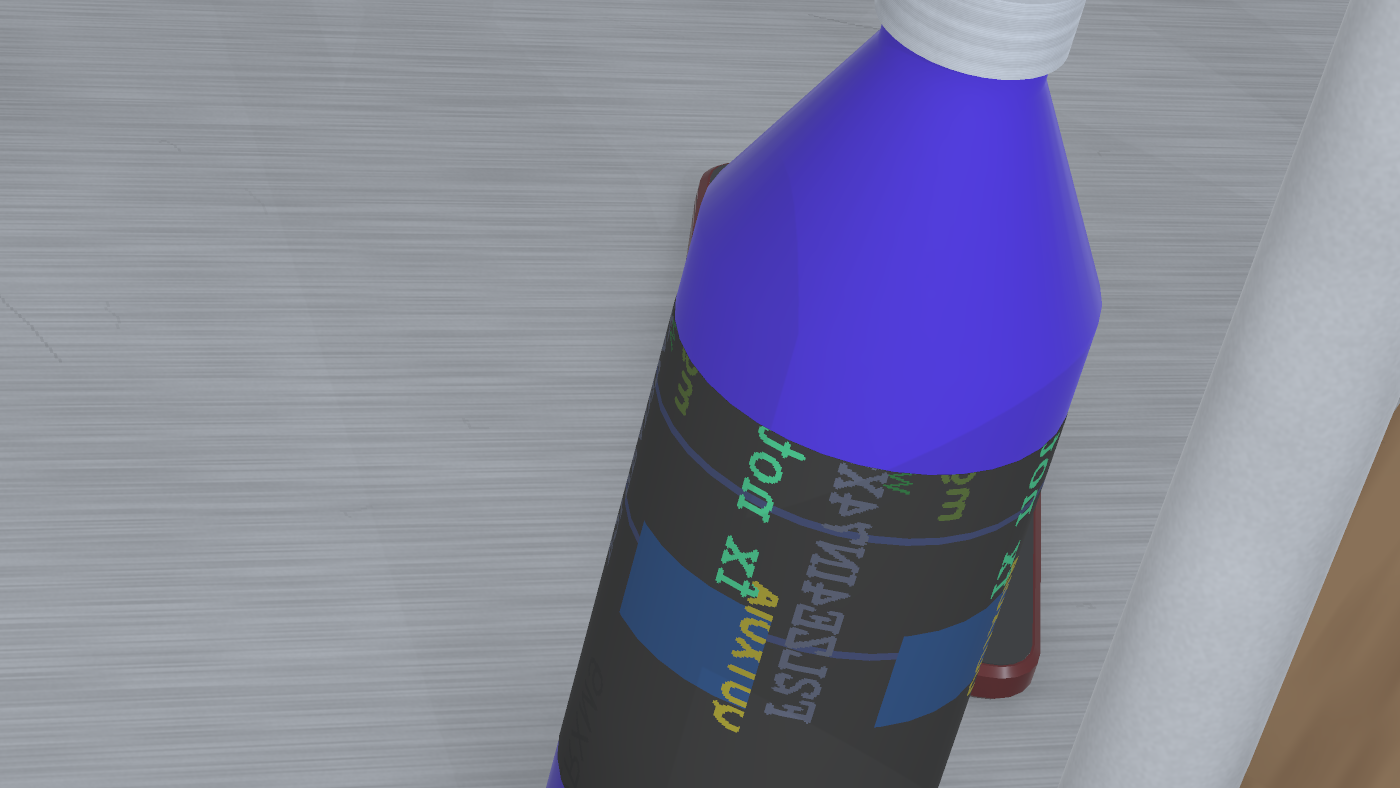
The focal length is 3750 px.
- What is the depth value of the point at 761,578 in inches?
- 22.9 inches
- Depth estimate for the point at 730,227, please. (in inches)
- 22.4 inches
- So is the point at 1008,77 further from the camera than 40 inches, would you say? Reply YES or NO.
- NO
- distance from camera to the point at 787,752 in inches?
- 23.6 inches
